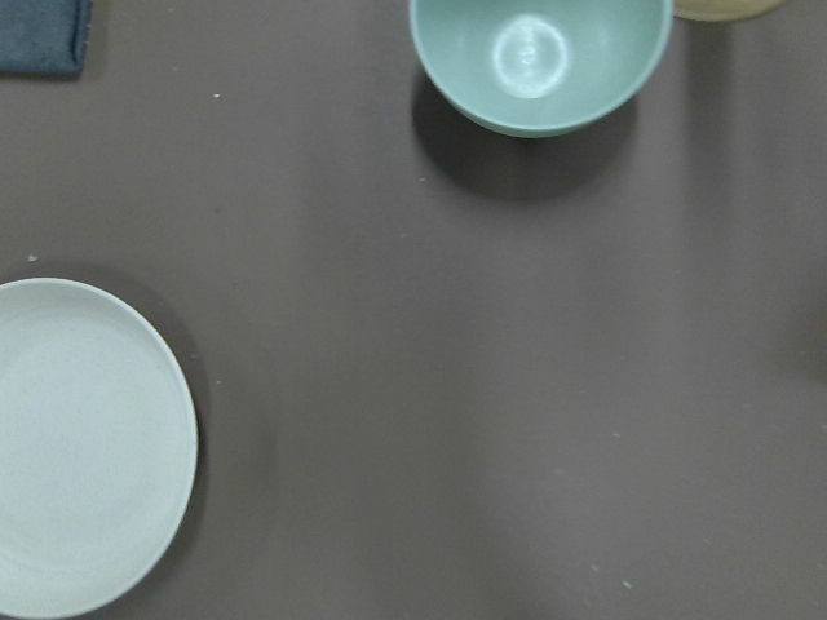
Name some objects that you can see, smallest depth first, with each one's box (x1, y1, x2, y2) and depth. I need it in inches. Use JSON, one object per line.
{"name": "light green bowl", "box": [410, 0, 672, 137], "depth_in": 14.2}
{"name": "white plate", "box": [0, 279, 198, 619], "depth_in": 14.8}
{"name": "blue folded cloth", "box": [0, 0, 92, 75], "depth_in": 15.4}

